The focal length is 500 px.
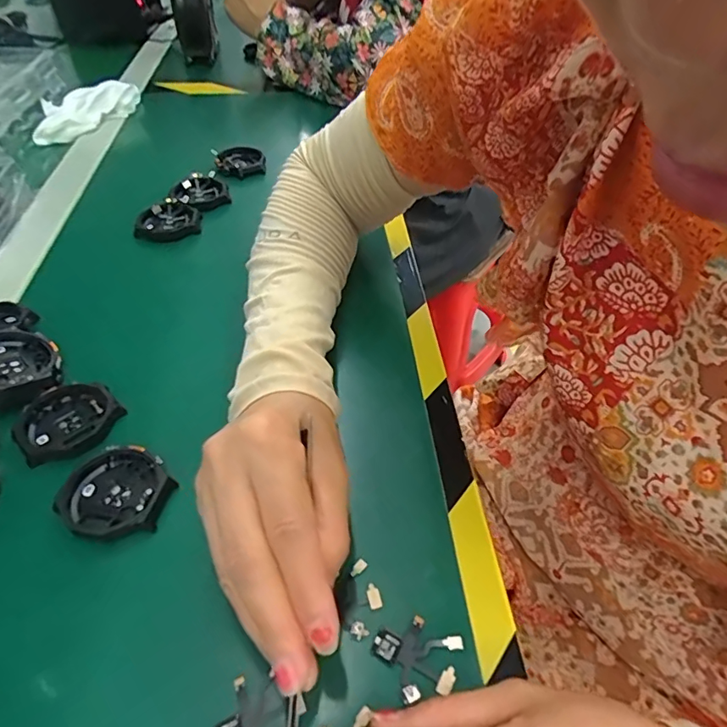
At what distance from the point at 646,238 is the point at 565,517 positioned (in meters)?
0.223

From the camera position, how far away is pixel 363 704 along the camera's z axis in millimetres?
199

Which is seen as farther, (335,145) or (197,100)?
(197,100)

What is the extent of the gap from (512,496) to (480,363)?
2.641 ft

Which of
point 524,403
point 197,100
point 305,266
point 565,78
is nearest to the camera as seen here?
point 565,78

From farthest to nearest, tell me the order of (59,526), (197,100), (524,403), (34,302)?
1. (197,100)
2. (524,403)
3. (34,302)
4. (59,526)

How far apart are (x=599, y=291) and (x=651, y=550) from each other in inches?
7.55

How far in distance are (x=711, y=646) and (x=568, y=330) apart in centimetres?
25.0

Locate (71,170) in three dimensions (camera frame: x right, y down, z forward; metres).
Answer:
(-0.302, -0.199, 0.513)

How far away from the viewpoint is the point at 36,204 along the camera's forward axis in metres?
0.450

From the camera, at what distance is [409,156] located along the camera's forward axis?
286mm

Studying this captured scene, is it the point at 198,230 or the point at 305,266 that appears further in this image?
the point at 198,230

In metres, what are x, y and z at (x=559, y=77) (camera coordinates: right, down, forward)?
(0.077, -0.112, 0.195)

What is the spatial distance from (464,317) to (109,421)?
82.2cm

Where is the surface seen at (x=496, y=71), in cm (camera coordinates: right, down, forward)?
(6.0, -13.0, 22.2)

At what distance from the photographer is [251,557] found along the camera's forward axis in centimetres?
17.9

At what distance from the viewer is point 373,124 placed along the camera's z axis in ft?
0.959

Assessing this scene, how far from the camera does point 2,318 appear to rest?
34.3cm

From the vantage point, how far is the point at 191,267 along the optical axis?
0.456 m

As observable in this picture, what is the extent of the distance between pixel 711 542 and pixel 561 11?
228 millimetres

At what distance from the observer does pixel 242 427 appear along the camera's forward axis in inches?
7.72

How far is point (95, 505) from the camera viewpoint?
256mm
